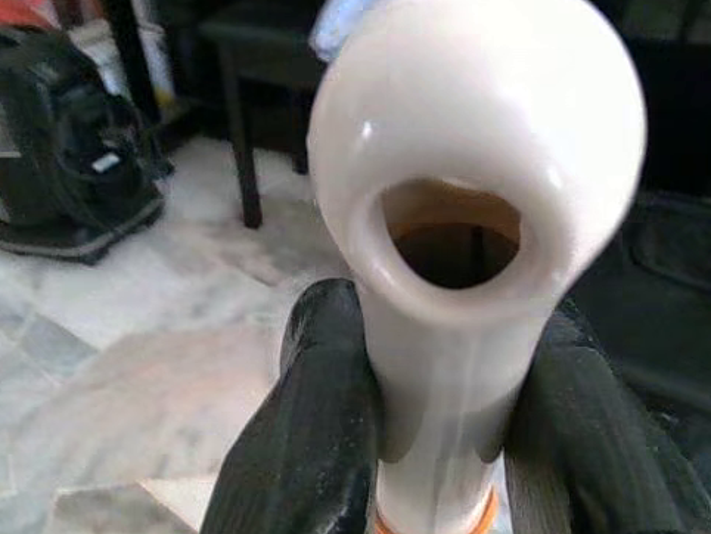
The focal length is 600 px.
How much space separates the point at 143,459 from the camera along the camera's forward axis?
0.914m

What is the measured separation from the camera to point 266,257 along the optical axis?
1.268m

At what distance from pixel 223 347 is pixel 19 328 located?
0.382 meters

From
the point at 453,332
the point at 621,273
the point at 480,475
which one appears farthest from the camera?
the point at 621,273

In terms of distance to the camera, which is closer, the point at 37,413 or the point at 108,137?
the point at 37,413

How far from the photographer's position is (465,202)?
0.067 meters

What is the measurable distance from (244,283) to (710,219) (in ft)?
2.828

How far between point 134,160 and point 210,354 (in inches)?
17.89

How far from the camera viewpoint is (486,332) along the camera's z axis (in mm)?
63

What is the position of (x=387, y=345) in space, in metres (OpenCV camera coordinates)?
(0.004, 0.009, 0.069)

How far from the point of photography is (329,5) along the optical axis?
3.135 feet

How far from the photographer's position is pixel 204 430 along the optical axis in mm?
947

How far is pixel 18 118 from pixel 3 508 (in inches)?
25.68

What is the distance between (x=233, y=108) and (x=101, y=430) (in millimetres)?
614

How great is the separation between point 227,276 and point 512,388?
1183 millimetres

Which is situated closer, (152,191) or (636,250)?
(636,250)

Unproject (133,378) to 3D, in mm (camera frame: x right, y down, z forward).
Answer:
(-373, 189, 1030)

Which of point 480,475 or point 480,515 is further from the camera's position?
point 480,515

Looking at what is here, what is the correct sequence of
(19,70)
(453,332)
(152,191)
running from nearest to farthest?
(453,332), (19,70), (152,191)

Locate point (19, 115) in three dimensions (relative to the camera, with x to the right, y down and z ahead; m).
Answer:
(-0.586, -0.263, 1.099)

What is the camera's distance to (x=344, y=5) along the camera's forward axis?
951mm

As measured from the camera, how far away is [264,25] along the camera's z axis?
3.401ft

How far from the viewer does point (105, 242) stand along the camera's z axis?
1233mm
